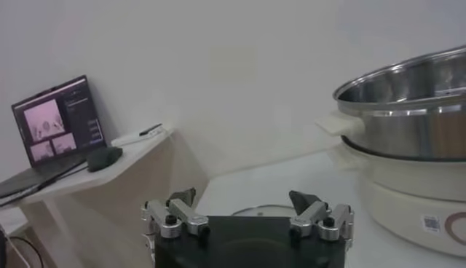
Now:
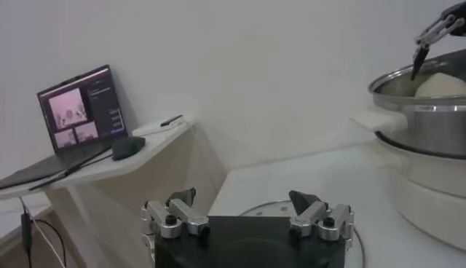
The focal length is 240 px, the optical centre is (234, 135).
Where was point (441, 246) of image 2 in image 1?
[403, 243]
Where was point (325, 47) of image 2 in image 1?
[297, 55]
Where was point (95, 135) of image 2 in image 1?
[73, 147]
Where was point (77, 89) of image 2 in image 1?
[53, 101]
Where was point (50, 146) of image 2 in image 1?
[26, 160]
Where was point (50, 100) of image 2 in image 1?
[25, 112]
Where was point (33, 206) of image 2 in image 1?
[8, 223]
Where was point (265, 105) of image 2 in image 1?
[243, 112]
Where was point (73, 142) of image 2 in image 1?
[51, 154]
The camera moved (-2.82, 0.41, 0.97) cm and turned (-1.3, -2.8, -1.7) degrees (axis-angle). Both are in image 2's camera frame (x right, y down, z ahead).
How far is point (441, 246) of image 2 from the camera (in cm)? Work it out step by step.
In image 1: (403, 243)
Lens distortion: small
With the camera's turn undone = (403, 243) rotated by (1.3, 2.8, 1.7) degrees = (416, 246)
Parallax in x = 416 - 441 = -25 px
Pixels from centre = 416 - 234 = 182 px
Depth = (focal length * move right - pixels from centre * move ahead) / parallax = (240 * (-2.82) - 182 * 0.97) / (-25) = (-676.8 - 176.54) / (-25) = -853.34 / (-25) = 34.1 cm
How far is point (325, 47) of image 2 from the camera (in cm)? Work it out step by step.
In image 1: (297, 55)
Lens distortion: small
With the camera's turn undone = (297, 55) rotated by (1.3, 2.8, 1.7) degrees = (313, 50)
Parallax in x = 313 - 325 = -12 px
Pixels from centre = 313 - 234 = 79 px
Depth = (focal length * move right - pixels from centre * move ahead) / parallax = (240 * (-2.82) - 79 * 0.97) / (-12) = (-676.8 - 76.63) / (-12) = -753.43 / (-12) = 62.8 cm
